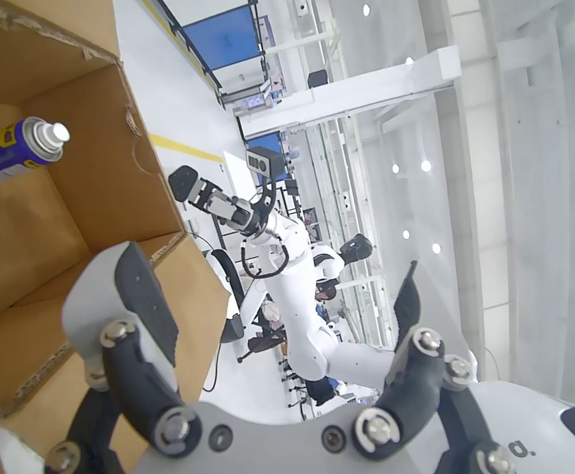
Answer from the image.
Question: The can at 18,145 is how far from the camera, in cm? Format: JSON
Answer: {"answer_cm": 22.7}

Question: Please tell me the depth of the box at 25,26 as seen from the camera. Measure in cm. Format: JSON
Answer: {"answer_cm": 18.6}

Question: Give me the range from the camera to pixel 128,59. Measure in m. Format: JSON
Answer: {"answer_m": 2.144}

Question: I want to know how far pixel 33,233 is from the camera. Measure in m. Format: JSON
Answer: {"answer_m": 0.302}

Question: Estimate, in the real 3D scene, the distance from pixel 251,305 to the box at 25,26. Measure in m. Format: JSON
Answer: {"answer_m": 1.997}

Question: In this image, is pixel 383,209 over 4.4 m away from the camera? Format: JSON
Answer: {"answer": true}

